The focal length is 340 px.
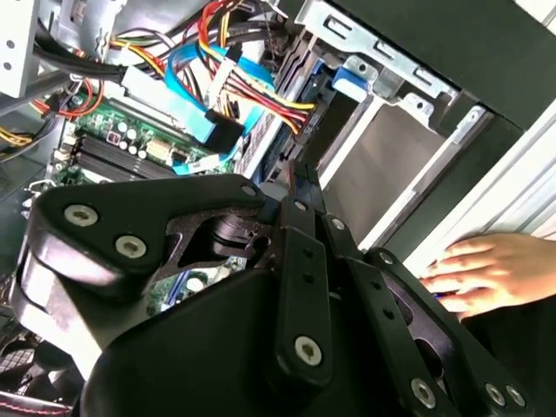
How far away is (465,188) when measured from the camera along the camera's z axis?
17.9cm

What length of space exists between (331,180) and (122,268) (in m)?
0.301

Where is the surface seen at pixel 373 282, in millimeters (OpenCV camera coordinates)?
(27, 21, 96)

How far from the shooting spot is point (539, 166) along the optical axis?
370 millimetres

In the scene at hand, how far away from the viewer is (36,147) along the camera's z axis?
33.1 cm

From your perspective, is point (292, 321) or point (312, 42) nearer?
point (292, 321)

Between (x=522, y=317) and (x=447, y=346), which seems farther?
(x=522, y=317)

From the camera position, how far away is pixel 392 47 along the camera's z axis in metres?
0.147

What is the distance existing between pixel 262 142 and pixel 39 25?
0.447ft

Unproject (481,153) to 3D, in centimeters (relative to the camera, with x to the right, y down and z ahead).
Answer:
(10.2, -2.7, 16.9)

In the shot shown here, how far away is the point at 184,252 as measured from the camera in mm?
104

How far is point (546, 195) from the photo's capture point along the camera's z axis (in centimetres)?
38.9

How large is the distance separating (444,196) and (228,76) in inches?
4.94

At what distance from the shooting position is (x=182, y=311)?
69 mm

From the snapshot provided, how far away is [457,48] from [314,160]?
84 mm

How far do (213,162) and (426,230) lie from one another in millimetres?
169

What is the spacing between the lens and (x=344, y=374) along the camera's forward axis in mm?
72

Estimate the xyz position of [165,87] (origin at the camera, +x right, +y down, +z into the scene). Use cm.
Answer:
(-3.9, -4.2, 11.9)

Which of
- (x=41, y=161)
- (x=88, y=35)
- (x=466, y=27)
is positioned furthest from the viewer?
(x=41, y=161)

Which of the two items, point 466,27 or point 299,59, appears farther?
point 299,59

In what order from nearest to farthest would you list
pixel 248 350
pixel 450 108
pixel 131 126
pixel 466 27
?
1. pixel 248 350
2. pixel 466 27
3. pixel 450 108
4. pixel 131 126

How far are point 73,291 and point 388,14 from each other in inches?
5.70

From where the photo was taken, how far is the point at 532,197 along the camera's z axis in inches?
15.36
